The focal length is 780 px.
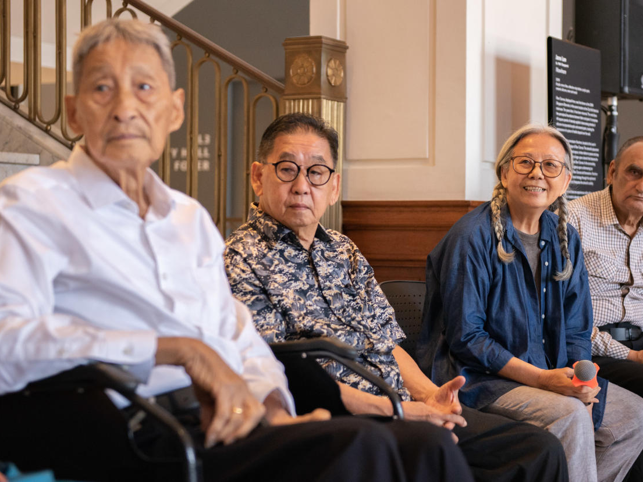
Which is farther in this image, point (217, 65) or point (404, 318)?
point (217, 65)

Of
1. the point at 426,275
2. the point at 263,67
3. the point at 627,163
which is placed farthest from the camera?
the point at 263,67

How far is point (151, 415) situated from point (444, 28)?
2878 millimetres

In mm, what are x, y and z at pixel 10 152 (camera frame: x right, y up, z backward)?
(-1706, 489, -4312)

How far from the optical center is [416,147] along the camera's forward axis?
3.75m

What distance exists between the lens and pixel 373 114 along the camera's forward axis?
3847 mm

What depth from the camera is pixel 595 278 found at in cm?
297

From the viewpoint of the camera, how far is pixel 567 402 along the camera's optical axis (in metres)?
2.21

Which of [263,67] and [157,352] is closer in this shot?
[157,352]

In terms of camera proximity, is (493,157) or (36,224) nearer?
(36,224)

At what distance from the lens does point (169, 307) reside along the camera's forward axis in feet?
4.89

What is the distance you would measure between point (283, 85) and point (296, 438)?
2728 mm

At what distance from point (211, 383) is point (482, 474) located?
1024 mm

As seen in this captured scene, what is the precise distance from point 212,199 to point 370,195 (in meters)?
5.28

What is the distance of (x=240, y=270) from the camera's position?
1.96 metres

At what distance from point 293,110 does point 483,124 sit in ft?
3.01

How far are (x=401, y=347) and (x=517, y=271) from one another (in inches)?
17.4

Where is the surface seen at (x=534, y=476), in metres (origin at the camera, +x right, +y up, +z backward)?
(0.56, -0.62, -2.03)

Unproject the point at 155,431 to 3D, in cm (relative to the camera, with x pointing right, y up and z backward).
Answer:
(-30, -34, -141)

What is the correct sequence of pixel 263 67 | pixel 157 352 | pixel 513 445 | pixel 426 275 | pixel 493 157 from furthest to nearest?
pixel 263 67 → pixel 493 157 → pixel 426 275 → pixel 513 445 → pixel 157 352

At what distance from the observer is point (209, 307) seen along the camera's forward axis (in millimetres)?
1587

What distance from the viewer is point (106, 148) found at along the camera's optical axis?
4.81 ft

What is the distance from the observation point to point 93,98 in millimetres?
1469
